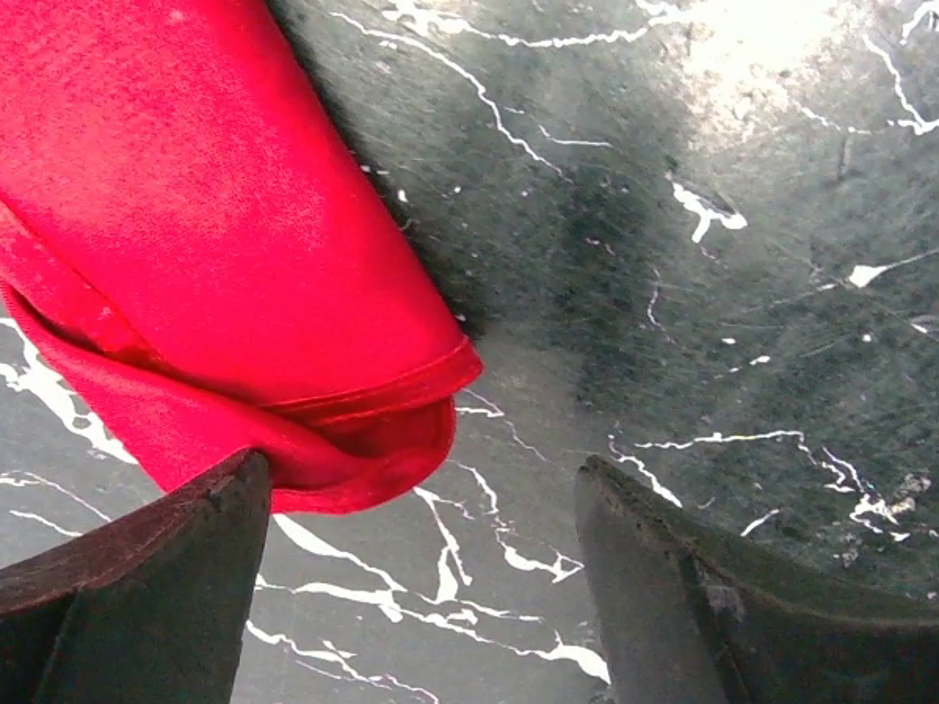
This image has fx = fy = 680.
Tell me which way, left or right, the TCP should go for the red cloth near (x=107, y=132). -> Confirmed: left.
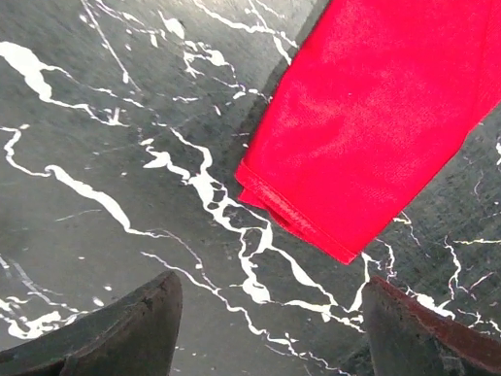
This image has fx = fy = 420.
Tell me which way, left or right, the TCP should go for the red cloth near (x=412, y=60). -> Confirmed: right.
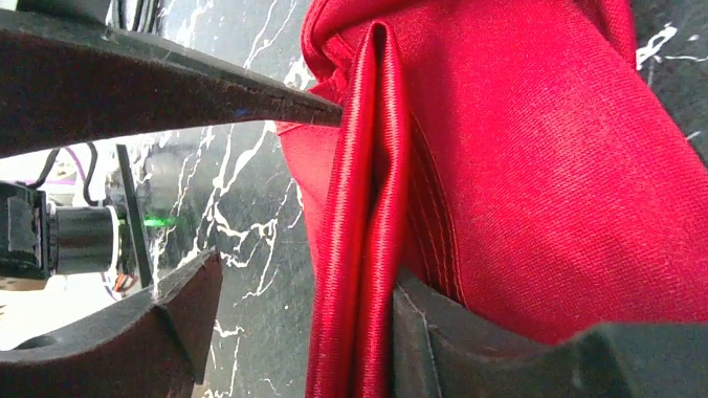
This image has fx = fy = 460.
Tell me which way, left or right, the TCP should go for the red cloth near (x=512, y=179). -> Confirmed: right.
